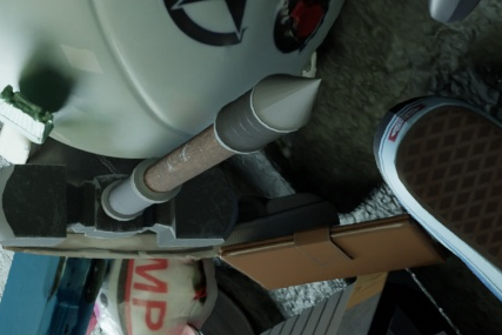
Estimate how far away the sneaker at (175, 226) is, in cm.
74.0
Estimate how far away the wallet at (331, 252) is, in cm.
66.7
